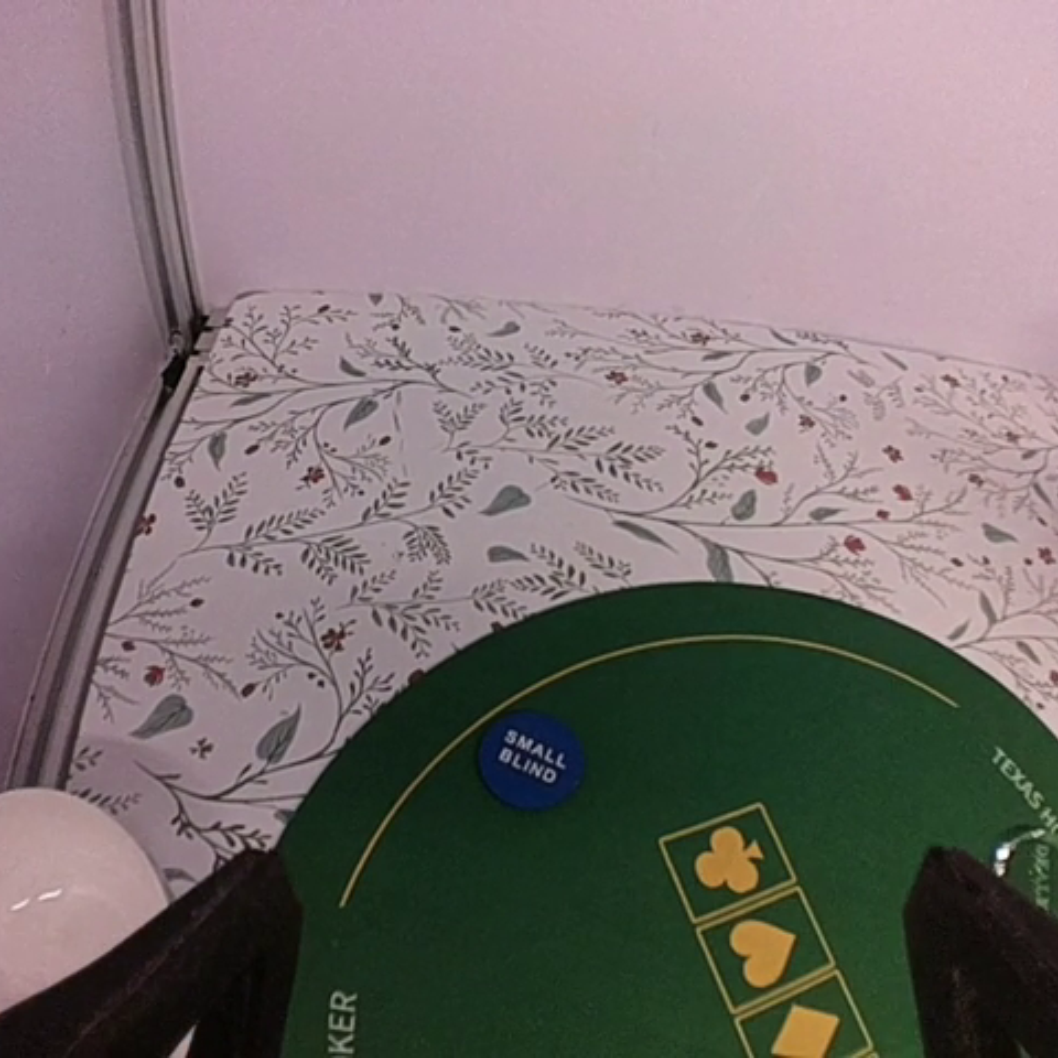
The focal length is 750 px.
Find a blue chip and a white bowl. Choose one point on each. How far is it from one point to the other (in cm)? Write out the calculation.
Blue chip: at (530, 750), depth ≈ 33.7 cm
White bowl: at (36, 882), depth ≈ 21.6 cm
Gap across the image ≈ 19.5 cm
Depth gap = 33.7 − 21.6 = 12.1 cm
Straight-line distance = √(gap across the image² + depth gap²) = √(19.5² + 12.1²) = 22.9 cm
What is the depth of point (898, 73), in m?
0.436
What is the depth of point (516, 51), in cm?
41.6
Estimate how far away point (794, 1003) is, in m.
0.277
